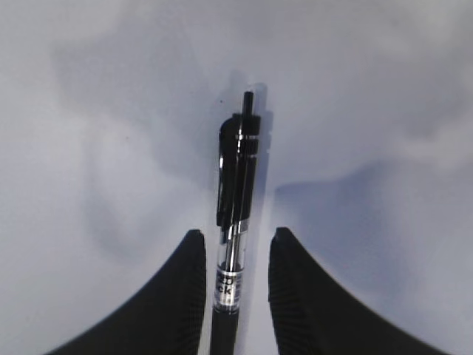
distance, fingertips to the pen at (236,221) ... 0.025 metres
